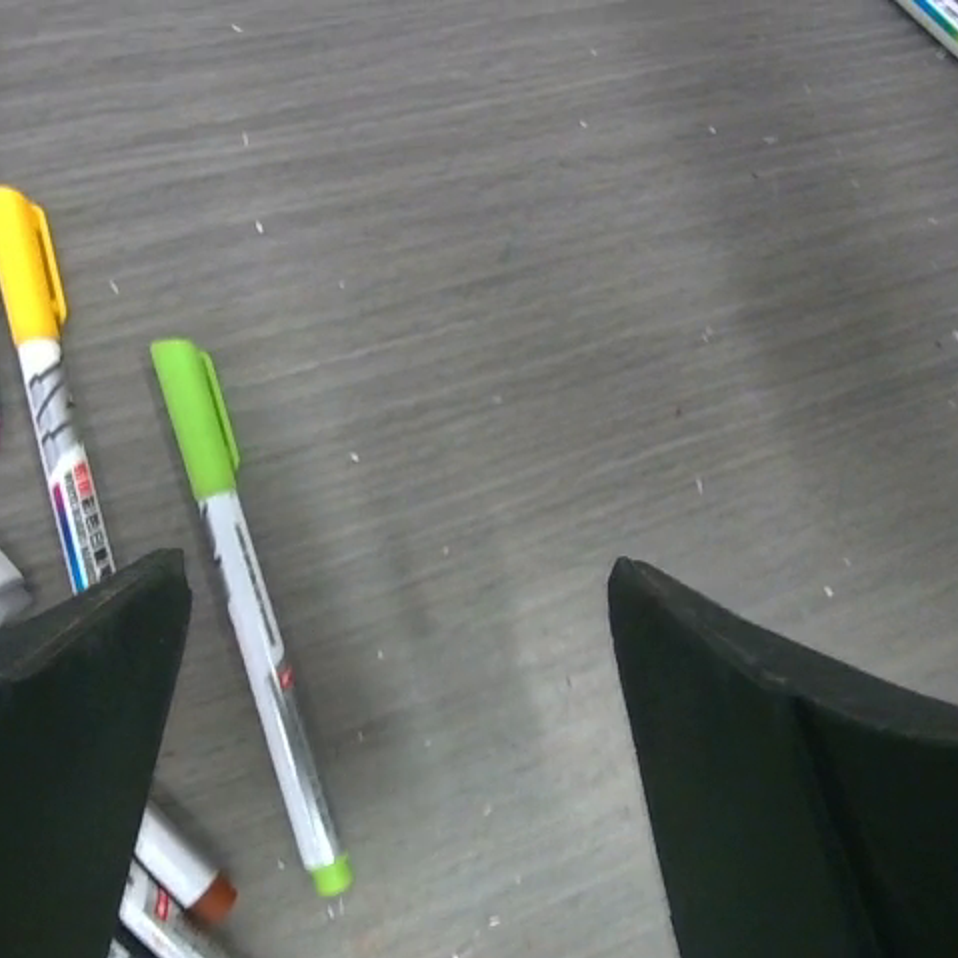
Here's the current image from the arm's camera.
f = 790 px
Operator: How wide should I open the fingers to get around the green cap at (183, 369)? No need to be exact.
Robot: The width across the green cap at (183, 369) works out to 14 millimetres.
Operator: Please estimate the real-world length of the green cap at (183, 369), taking its longest visible dimension. No need to be exact.
Robot: Measured along its longest side, the green cap at (183, 369) is about 41 millimetres.
Operator: Find the distance between the green cap at (183, 369) and the camera. No need to be exact.
Robot: The depth of the green cap at (183, 369) is 198 millimetres.
